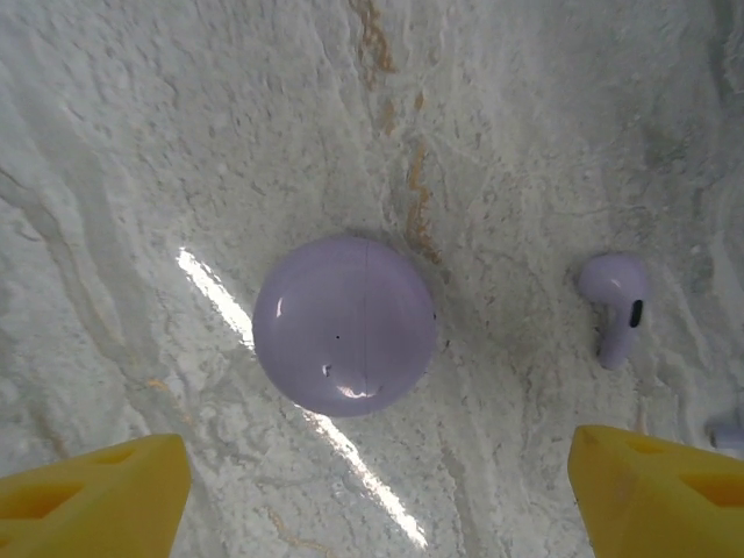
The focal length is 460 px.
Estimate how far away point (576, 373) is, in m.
0.13
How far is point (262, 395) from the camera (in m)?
0.14
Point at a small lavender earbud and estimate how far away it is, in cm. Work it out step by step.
Position in the image: (616, 305)
Opposite edges: (604, 255), (631, 343)
Size in pixels = √((631 − 604)² + (343 − 255)²) = 92 px
True size ≈ 2.5 cm
Depth = focal length × true size / size in pixels = 460 × 2.5 / 92 = 12.5 cm
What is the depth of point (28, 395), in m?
0.14
